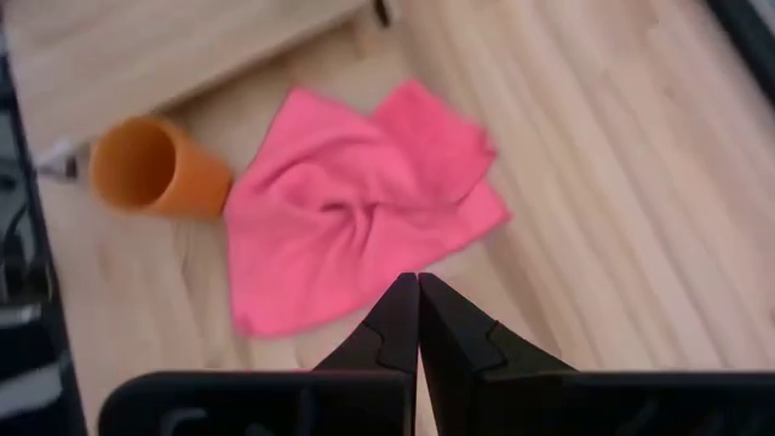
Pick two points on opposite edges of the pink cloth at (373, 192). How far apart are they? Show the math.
True size ~ 26.8 cm
Edge pixels: (226, 226), (487, 167)
Apparent size = sqrt((487 - 226)**2 + (226 - 167)**2) = 268 px
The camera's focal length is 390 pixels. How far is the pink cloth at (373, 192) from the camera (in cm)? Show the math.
Distance = focal length * true size / apparent size = 390 * 26.8 / 268 = 39.0 cm
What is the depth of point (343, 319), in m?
0.375
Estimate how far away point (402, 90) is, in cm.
38.9
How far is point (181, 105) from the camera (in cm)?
44.2
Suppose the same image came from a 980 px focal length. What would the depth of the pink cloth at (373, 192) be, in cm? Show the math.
Distance = focal length * true size / apparent size = 980 * 26.8 / 268 = 98.0 cm
